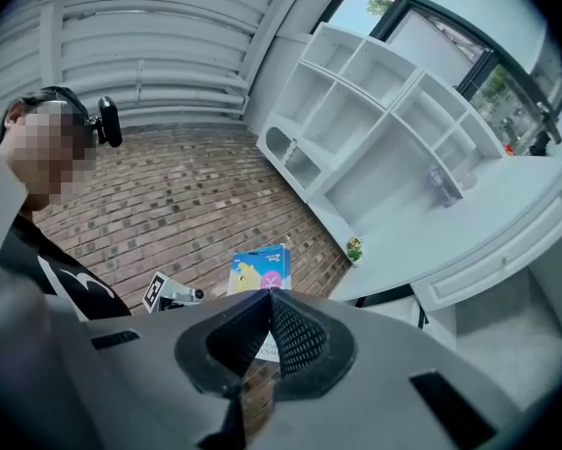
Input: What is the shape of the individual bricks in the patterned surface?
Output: Rectangular
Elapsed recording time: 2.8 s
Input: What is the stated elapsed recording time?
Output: 2.8 s
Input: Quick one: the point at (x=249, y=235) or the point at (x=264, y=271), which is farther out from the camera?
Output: the point at (x=249, y=235)
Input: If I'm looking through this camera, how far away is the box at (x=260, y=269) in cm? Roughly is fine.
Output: 19 cm
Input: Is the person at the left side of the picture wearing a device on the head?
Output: Yes, they are.
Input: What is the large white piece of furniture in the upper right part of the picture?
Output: A shelving unit with a desk
